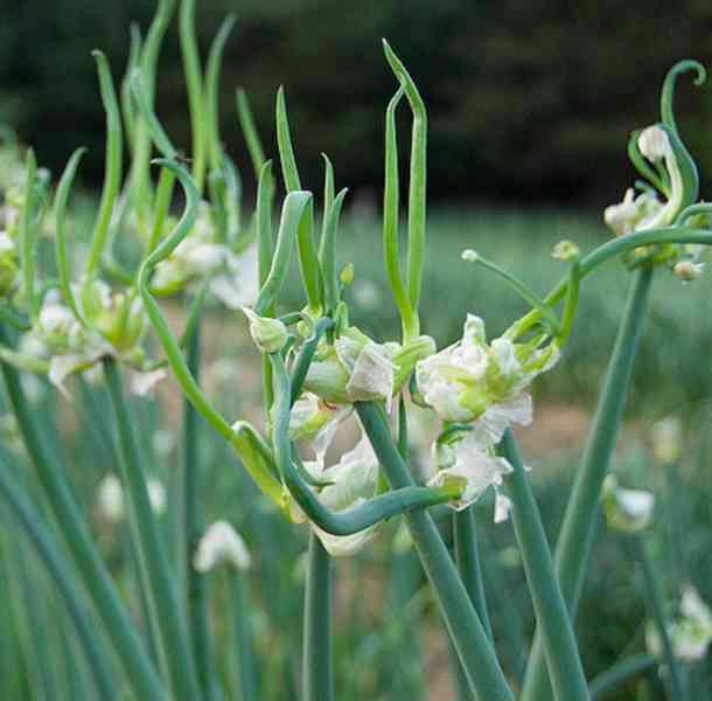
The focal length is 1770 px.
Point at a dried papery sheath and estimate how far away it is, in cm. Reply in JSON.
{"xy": [221, 549], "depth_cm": 105.4}
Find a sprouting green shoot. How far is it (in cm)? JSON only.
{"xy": [413, 178], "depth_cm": 60.4}
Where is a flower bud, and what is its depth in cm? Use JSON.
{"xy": [627, 507], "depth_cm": 98.2}
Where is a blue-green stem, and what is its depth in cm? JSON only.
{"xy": [175, 347], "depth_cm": 62.0}
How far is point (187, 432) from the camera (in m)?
0.895
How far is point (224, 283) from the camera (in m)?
0.894
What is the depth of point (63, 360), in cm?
80.0
